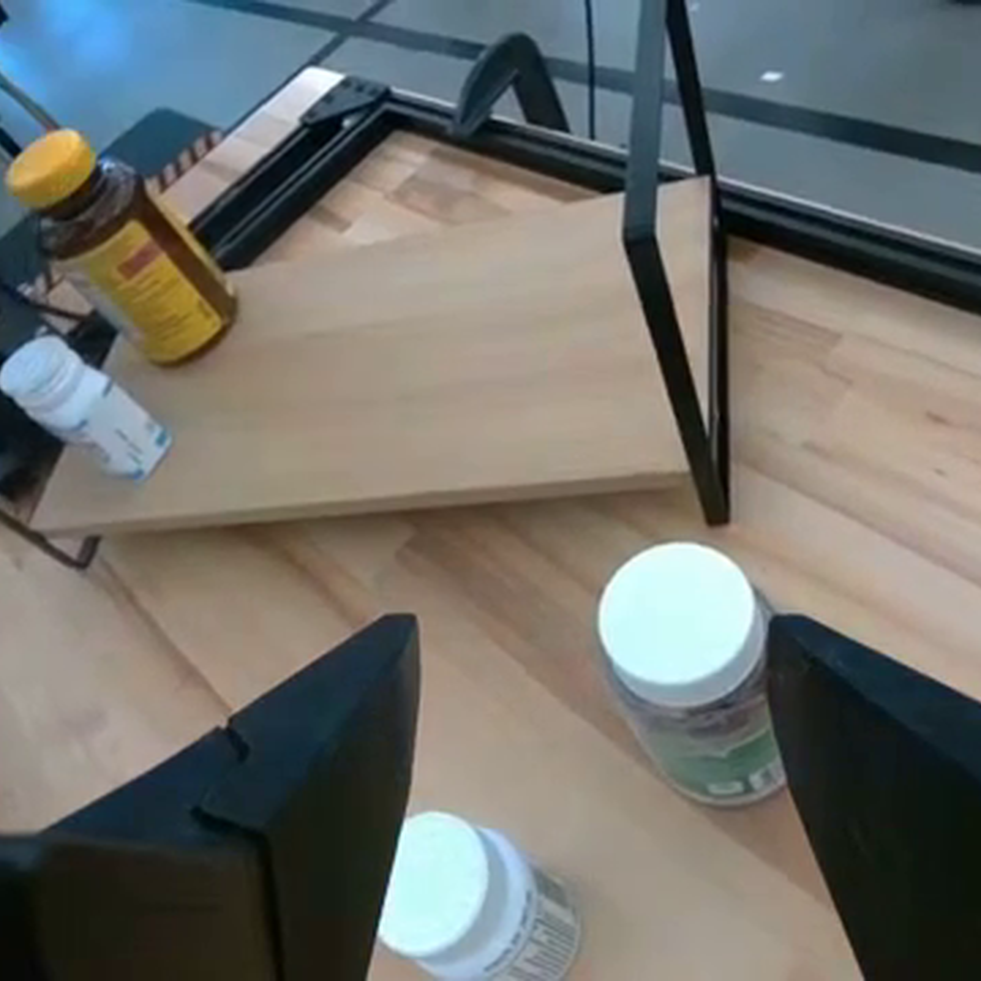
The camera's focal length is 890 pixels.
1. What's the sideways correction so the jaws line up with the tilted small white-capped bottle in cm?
left 24.2
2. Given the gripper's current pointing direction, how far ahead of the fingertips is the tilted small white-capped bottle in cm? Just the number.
36.0
